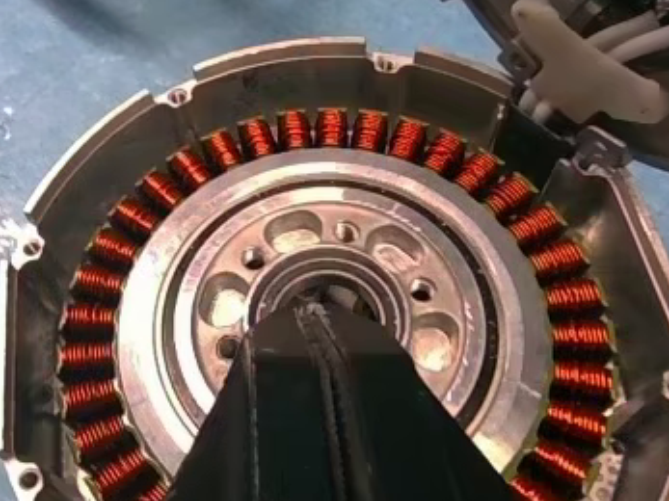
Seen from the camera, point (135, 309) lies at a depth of 11.4 centimetres.
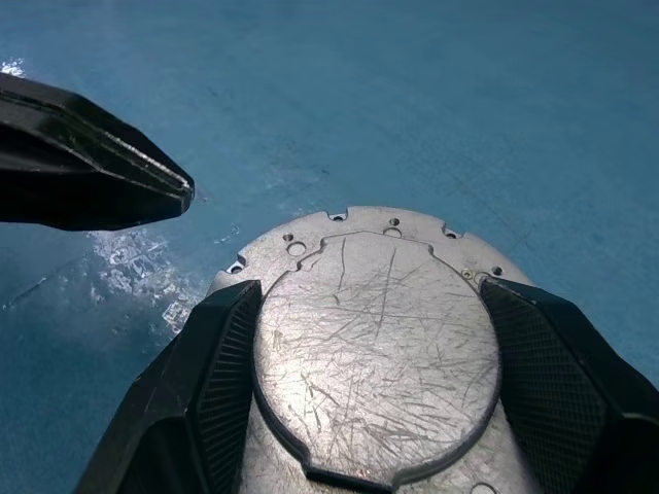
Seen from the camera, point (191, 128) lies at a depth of 22.0 centimetres.
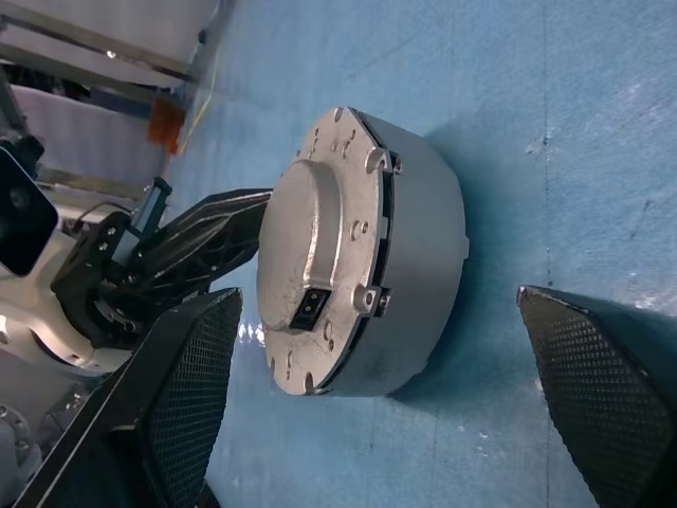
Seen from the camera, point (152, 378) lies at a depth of 6.5 centimetres.
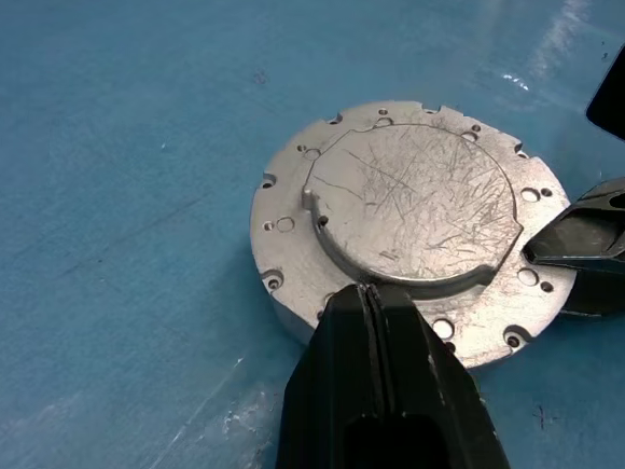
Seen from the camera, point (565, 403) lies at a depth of 13.5 centimetres.
